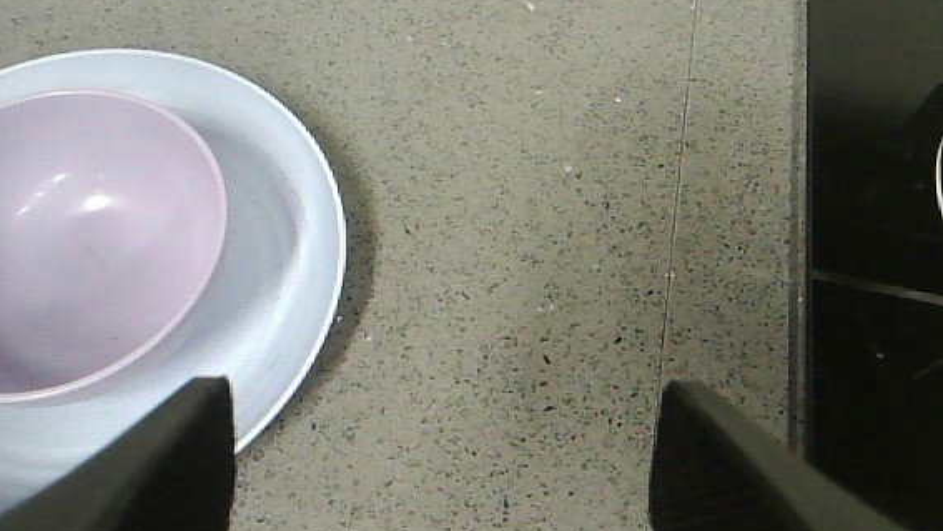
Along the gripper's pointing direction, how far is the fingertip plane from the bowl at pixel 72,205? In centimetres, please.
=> Something like 24.7 cm.
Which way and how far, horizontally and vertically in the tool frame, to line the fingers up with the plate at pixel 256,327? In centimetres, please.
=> Shift 7.9 cm left and 8.8 cm down.
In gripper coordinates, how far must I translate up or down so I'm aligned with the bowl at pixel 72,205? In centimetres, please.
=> The gripper should go 5.0 cm down.
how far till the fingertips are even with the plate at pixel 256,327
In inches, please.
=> Around 8.0 in to go.
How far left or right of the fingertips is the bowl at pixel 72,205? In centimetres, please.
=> I'd say 16.7 cm left.
